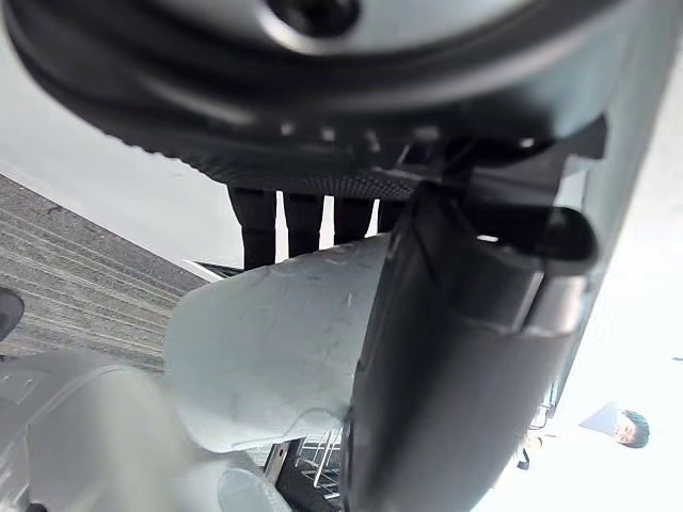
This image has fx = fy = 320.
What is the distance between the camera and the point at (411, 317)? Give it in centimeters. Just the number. 5.4
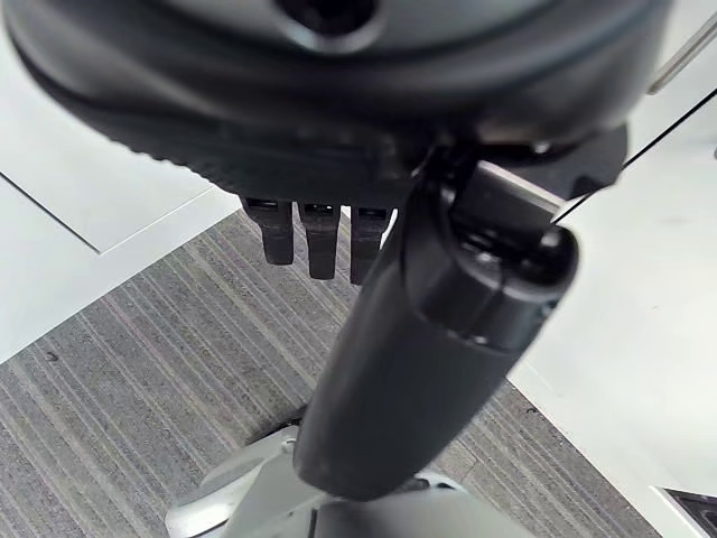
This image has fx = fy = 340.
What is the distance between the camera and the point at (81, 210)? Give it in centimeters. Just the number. 46.4
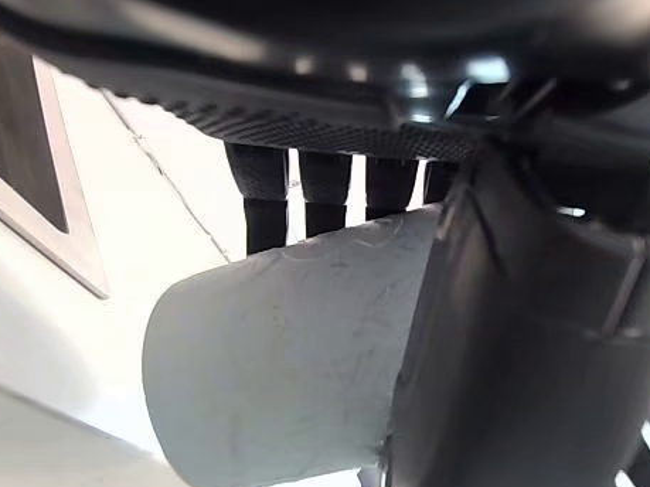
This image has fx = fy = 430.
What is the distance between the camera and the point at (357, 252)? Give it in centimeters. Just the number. 9.5
